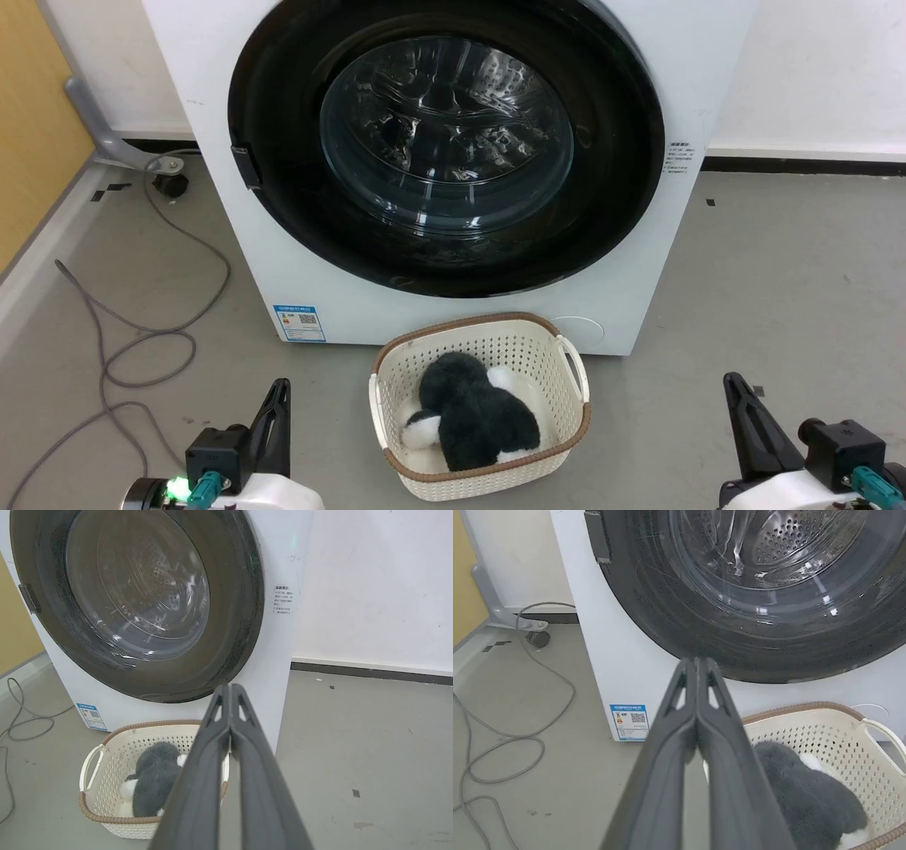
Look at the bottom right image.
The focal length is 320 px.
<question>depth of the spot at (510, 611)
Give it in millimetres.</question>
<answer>1134 millimetres</answer>
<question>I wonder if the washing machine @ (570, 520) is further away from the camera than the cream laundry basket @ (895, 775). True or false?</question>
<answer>false</answer>
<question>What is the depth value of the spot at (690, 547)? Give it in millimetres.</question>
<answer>437 millimetres</answer>
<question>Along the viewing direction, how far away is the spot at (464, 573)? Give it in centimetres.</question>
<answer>94.1 centimetres</answer>
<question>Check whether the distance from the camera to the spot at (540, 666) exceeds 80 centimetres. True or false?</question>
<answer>true</answer>
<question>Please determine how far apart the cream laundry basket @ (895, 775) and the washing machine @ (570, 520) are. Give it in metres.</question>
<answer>0.594 metres</answer>
